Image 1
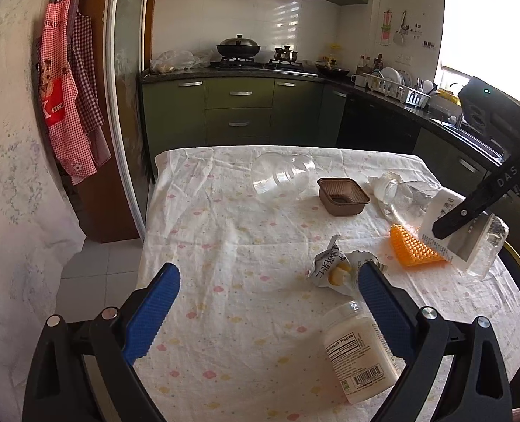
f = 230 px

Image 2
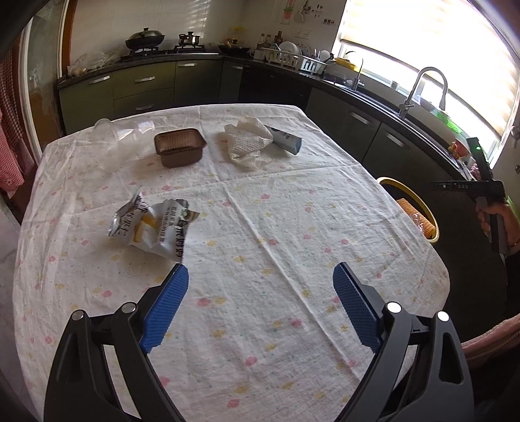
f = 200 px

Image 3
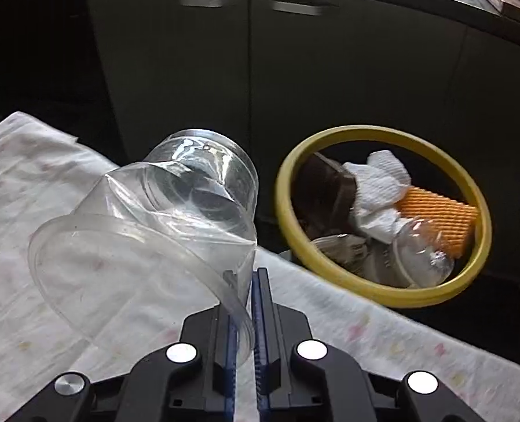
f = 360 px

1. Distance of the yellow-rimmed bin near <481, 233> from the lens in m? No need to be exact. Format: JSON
{"estimate_m": 0.30}
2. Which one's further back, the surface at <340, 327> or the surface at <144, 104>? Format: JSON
{"estimate": "surface at <144, 104>"}
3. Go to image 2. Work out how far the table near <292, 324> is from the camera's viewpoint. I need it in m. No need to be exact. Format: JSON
{"estimate_m": 0.14}
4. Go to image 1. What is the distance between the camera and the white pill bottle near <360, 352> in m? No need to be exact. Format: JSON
{"estimate_m": 0.13}
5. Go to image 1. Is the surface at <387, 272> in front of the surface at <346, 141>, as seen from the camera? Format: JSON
{"estimate": true}
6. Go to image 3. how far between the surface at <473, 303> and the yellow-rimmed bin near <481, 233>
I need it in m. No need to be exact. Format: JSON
{"estimate_m": 0.74}
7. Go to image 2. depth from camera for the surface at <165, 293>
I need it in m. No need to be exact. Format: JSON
{"estimate_m": 0.08}
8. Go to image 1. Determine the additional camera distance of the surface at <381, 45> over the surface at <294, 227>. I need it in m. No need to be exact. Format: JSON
{"estimate_m": 0.98}
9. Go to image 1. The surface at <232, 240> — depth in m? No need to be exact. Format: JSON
{"estimate_m": 0.26}
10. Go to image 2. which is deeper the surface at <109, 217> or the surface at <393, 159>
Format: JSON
{"estimate": "surface at <393, 159>"}
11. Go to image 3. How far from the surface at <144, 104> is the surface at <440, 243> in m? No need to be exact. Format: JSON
{"estimate_m": 0.77}
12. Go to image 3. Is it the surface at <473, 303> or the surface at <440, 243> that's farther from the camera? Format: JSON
{"estimate": "surface at <473, 303>"}
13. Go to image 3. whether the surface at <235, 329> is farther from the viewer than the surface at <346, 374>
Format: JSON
{"estimate": true}
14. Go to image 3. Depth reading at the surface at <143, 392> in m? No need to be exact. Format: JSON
{"estimate_m": 0.06}
